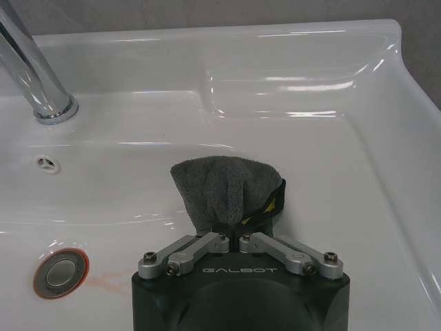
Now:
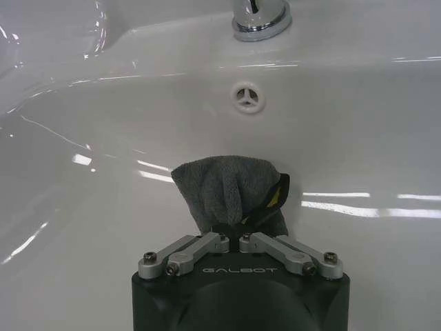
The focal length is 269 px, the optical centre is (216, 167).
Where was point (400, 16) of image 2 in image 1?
[138, 114]
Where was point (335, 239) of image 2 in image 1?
[120, 251]
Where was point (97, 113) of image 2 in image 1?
out of view
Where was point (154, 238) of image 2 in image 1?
out of view
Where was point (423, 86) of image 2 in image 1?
[143, 156]
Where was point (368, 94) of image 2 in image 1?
[119, 160]
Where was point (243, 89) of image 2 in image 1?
[42, 159]
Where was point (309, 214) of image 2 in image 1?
[105, 237]
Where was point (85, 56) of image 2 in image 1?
out of view
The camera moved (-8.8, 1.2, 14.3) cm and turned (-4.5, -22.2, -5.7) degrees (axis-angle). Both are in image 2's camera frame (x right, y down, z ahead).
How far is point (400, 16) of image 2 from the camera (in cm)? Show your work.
In image 1: (138, 114)
Lens distortion: small
Corrected for the turn = (138, 114) rotated by (4.5, 22.2, 5.7) degrees = (250, 91)
Disparity in x = 250 - 400 = -150 px
Pixels from centre = 250 - 216 = 34 px
Depth = (focal length * move right - pixels from centre * move ahead) / disparity = (269 * (-8.8) - 34 * 14.3) / (-150) = (-2367.2 - 486.2) / (-150) = -2853.4 / (-150) = 19.0 cm
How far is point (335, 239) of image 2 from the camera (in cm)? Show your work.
In image 1: (120, 251)
Lens distortion: small
Corrected for the turn = (120, 251) rotated by (4.5, 22.2, 5.7) degrees = (223, 220)
Disparity in x = 223 - 335 = -112 px
Pixels from centre = 223 - 216 = 7 px
Depth = (focal length * move right - pixels from centre * move ahead) / disparity = (269 * (-8.8) - 7 * 14.3) / (-112) = (-2367.2 - 100.1) / (-112) = -2467.3 / (-112) = 22.0 cm
